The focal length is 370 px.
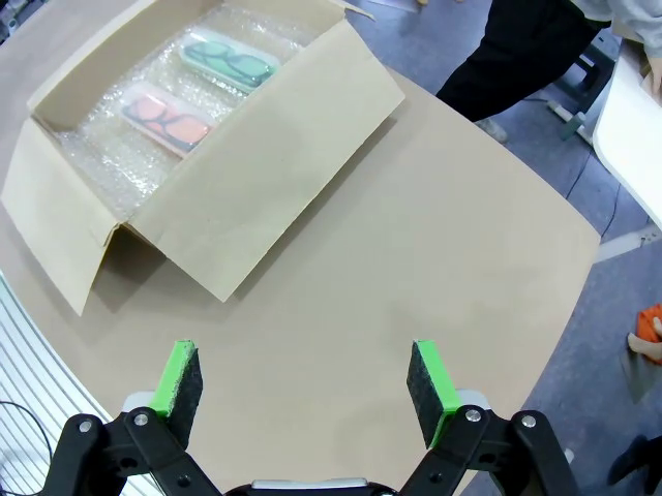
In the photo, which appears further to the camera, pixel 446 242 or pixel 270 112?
pixel 446 242

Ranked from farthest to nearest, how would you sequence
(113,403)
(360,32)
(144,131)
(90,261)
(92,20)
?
(360,32)
(92,20)
(144,131)
(113,403)
(90,261)

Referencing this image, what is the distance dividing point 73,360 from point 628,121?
0.990 m

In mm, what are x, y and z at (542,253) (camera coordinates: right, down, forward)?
(277, -2, 438)

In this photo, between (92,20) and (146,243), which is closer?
(146,243)

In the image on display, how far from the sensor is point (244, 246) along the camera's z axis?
37.8cm

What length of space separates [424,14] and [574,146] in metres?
1.034

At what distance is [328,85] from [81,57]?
33.8cm

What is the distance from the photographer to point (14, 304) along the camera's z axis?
47.4 cm

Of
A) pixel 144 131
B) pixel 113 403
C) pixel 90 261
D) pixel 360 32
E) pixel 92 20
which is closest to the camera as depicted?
pixel 90 261

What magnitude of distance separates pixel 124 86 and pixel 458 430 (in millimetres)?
581

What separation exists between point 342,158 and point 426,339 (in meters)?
0.226

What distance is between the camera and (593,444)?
1162 mm

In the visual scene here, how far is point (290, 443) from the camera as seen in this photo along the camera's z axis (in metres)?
0.372

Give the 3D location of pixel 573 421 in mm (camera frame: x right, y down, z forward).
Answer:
(982, 673, 1187)

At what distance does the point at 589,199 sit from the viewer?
1433mm

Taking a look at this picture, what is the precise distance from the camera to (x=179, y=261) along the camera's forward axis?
347 millimetres

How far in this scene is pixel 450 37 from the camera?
1.638 m

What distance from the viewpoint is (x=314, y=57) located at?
38.1cm

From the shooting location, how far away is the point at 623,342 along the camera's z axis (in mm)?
1276

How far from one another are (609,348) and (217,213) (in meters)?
1.659

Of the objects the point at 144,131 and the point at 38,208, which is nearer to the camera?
the point at 38,208

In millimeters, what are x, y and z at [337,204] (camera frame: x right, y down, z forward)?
(7, -60, 437)
